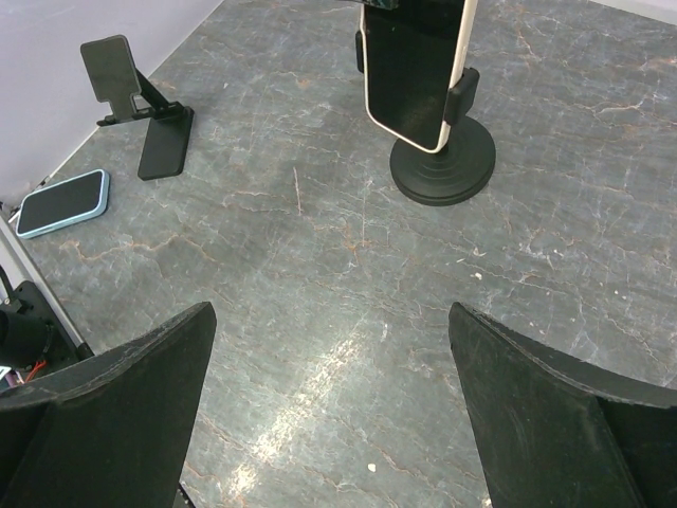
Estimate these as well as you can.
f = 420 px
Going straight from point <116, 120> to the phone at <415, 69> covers 414 mm.
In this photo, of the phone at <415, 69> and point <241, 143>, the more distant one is point <241, 143>.
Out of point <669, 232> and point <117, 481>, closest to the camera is point <117, 481>.
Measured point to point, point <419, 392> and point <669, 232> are 268 mm apart.
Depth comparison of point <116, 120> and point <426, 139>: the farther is point <116, 120>.
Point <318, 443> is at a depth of 389 mm.
